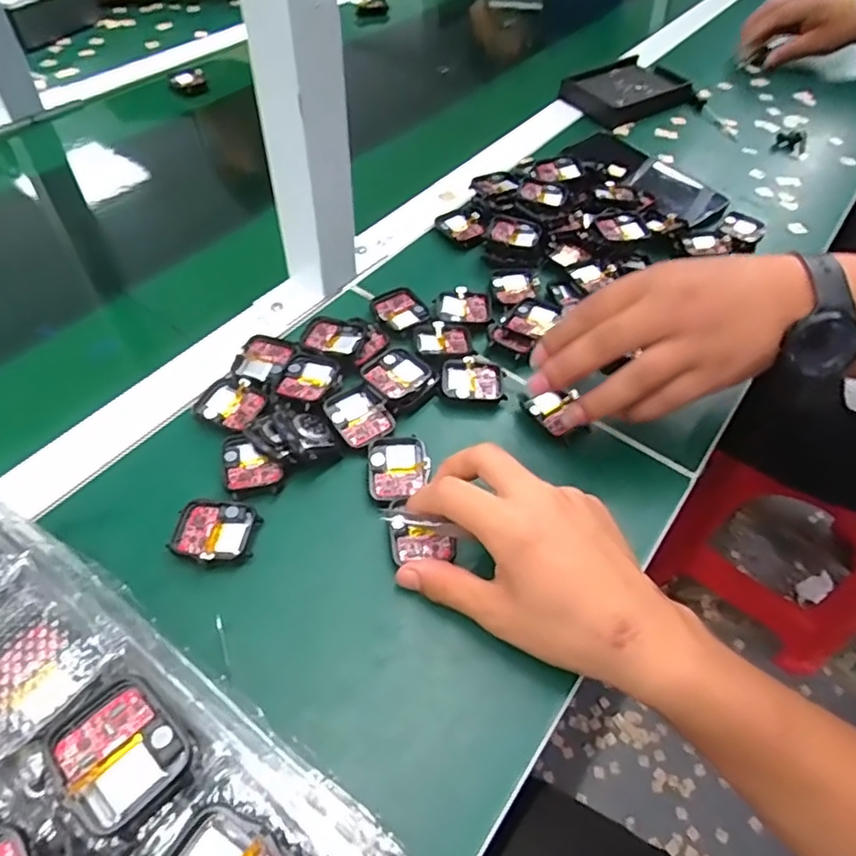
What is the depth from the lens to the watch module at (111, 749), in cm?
20.9
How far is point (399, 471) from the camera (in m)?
0.368
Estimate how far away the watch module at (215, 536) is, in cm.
34.5
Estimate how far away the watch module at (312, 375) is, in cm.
41.1
